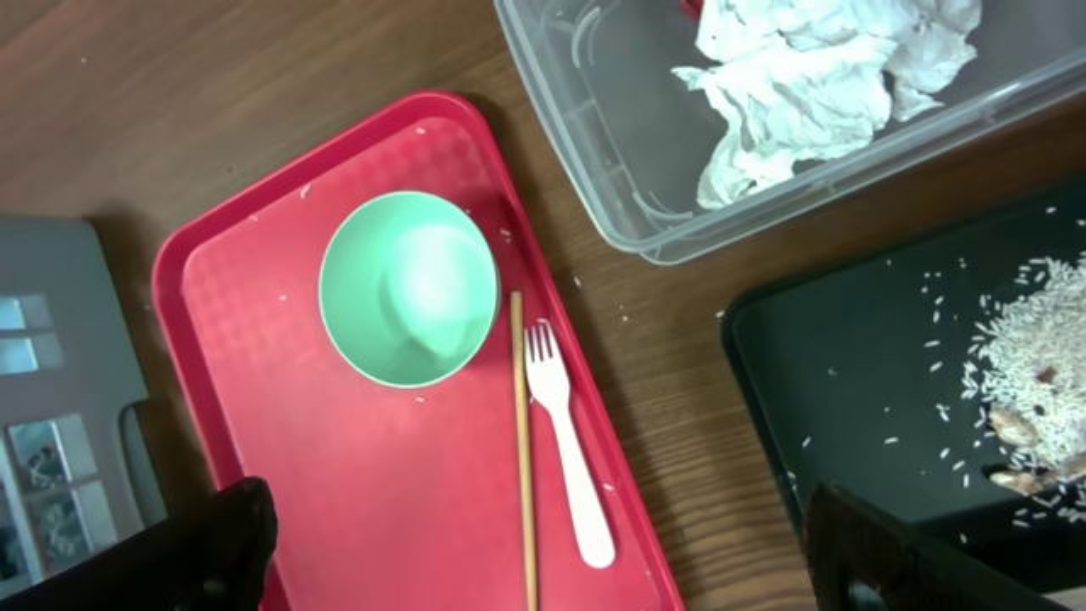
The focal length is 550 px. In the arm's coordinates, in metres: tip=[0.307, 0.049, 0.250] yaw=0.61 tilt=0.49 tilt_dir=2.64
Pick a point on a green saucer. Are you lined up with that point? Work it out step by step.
Green saucer: pixel (406, 291)
Spot straight below the gripper: (635, 363)
Gap right in the image ≈ -0.150 m
Gap up in the image ≈ 0.047 m
Image right, in the arm's axes = (cos(yaw), sin(yaw)) = (cos(0.61), sin(0.61)) = (0.820, 0.573)
Image up, in the arm's axes = (-sin(yaw), cos(yaw)) = (-0.573, 0.820)
Move = gap right × image right + gap up × image up = -0.150 × (0.820, 0.573) + 0.047 × (-0.573, 0.820) = (-0.150, -0.047) m
Goal = tip + move = (0.307, 0.049) + (-0.150, -0.047) = (0.157, 0.002) m
Length of the move = √((-0.150)² + (-0.047)²) = 0.157 m
Lined up (within 0.02 m)? 0.157 ≥ 0.02, so no
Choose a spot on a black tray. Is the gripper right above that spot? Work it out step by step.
Black tray: pixel (847, 391)
Spot straight below the gripper: (635, 363)
Gap right in the image ≈ 0.122 m
Gap up in the image ≈ -0.012 m
Image right, in the arm's axes = (cos(yaw), sin(yaw)) = (cos(0.61), sin(0.61)) = (0.820, 0.573)
Image up, in the arm's axes = (-sin(yaw), cos(yaw)) = (-0.573, 0.820)
Move = gap right × image right + gap up × image up = 0.122 × (0.820, 0.573) + (-0.012) × (-0.573, 0.820) = (0.107, 0.060) m
Goal = tip + move = (0.307, 0.049) + (0.107, 0.060) = (0.414, 0.109) m
Length of the move = √(0.107² + 0.060²) = 0.123 m
Lined up (within 0.02 m)? 0.123 ≥ 0.02, so no
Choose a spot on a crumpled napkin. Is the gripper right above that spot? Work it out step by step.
Crumpled napkin: pixel (815, 77)
Spot straight below the gripper: (635, 363)
Gap right in the image ≈ 0.098 m
Gap up in the image ≈ 0.162 m
Image right, in the arm's axes = (cos(yaw), sin(yaw)) = (cos(0.61), sin(0.61)) = (0.820, 0.573)
Image up, in the arm's axes = (-sin(yaw), cos(yaw)) = (-0.573, 0.820)
Move = gap right × image right + gap up × image up = 0.098 × (0.820, 0.573) + 0.162 × (-0.573, 0.820) = (-0.012, 0.189) m
Goal = tip + move = (0.307, 0.049) + (-0.012, 0.189) = (0.295, 0.238) m
Length of the move = √((-0.012)² + 0.189²) = 0.189 m
Lined up (within 0.02 m)? 0.189 ≥ 0.02, so no
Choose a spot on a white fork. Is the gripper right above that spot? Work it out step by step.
White fork: pixel (570, 459)
Spot straight below the gripper: (635, 363)
Gap right in the image ≈ -0.040 m
Gap up in the image ≈ -0.061 m
Image right, in the arm's axes = (cos(yaw), sin(yaw)) = (cos(0.61), sin(0.61)) = (0.820, 0.573)
Image up, in the arm's axes = (-sin(yaw), cos(yaw)) = (-0.573, 0.820)
Move = gap right × image right + gap up × image up = -0.040 × (0.820, 0.573) + (-0.061) × (-0.573, 0.820) = (0.002, -0.073) m
Goal = tip + move = (0.307, 0.049) + (0.002, -0.073) = (0.309, -0.024) m
Length of the move = √(0.002² + (-0.073)²) = 0.073 m
Lined up (within 0.02 m)? 0.073 ≥ 0.02, so no
